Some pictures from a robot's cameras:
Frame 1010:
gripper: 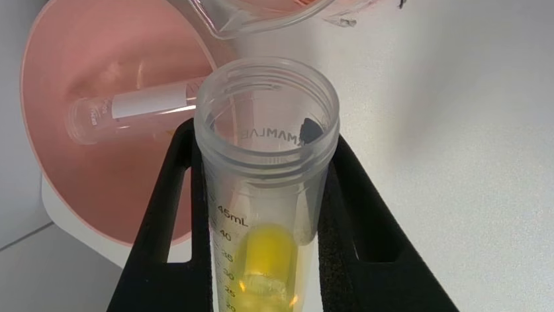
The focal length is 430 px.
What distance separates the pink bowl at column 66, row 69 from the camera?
The pink bowl at column 66, row 69 sits about 10.2 inches away.
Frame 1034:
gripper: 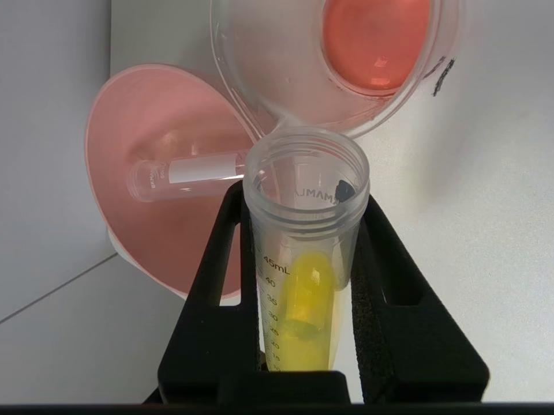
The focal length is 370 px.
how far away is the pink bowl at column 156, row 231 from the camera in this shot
I'd estimate 11.1 inches.
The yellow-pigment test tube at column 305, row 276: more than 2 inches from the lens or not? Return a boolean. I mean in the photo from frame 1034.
True
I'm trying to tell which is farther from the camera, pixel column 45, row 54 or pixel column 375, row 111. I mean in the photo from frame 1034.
It would be pixel column 45, row 54.
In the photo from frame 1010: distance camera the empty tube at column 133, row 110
9.7 inches or so.
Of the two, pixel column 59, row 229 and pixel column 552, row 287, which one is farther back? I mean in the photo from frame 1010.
Pixel column 59, row 229 is more distant.
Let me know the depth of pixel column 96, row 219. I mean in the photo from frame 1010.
The depth is 10.1 inches.
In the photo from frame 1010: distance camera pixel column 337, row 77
Roughly 9.9 inches from the viewpoint.
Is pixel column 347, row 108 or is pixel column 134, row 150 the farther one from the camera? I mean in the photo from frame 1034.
I think pixel column 134, row 150.
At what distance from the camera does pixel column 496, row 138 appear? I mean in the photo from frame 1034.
Close to 8.0 inches.
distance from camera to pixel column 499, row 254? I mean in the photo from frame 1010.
9.8 inches, roughly.
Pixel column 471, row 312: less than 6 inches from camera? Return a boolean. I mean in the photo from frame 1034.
False
